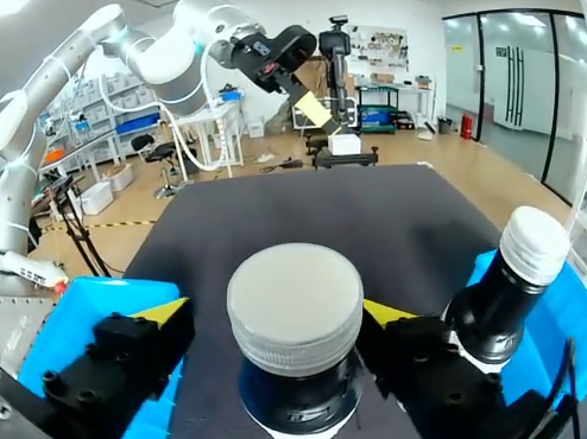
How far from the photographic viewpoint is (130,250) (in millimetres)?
1583

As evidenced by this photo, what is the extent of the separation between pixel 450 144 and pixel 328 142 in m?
2.037

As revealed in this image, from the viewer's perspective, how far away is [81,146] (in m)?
1.947

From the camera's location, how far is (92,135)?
230.9 centimetres

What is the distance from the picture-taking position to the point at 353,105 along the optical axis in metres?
3.195

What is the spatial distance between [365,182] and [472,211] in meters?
0.256

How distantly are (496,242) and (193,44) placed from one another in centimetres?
63.0

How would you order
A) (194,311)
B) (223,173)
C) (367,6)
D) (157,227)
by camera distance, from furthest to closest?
(367,6) → (223,173) → (157,227) → (194,311)

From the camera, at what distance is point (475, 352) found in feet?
0.318

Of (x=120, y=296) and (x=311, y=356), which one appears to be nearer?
(x=311, y=356)

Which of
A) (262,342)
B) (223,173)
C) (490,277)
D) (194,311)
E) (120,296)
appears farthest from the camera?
(223,173)

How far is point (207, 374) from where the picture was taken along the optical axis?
218 millimetres

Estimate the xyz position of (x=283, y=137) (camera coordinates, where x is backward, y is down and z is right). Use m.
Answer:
(-3.640, -1.240, -0.146)

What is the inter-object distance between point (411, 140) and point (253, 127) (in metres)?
2.409

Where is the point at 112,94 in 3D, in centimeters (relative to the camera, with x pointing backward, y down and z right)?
(-307.0, -214.7, -308.0)

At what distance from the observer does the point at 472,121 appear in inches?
129.79

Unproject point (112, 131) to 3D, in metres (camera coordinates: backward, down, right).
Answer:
(-2.646, -1.217, -2.485)

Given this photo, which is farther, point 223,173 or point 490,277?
point 223,173

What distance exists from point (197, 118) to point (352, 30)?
3.204 m

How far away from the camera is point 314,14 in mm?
3072

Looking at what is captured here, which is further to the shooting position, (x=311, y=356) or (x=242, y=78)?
(x=242, y=78)

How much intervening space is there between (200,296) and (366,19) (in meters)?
4.656

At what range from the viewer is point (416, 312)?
10.45 inches
